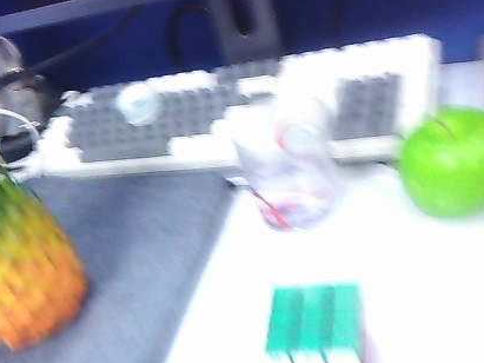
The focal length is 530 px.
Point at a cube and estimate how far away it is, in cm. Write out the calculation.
Position in the image: (320, 337)
Opposite edges: (266, 351), (361, 345)
Apparent size = √((361 − 266)² + (351 − 345)²) = 95 px
True size ≈ 5.3 cm
Depth = focal length × true size / apparent size = 530 × 5.3 / 95 = 29.6 cm
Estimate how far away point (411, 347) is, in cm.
35.2
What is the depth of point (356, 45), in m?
0.56
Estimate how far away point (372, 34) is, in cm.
55.4
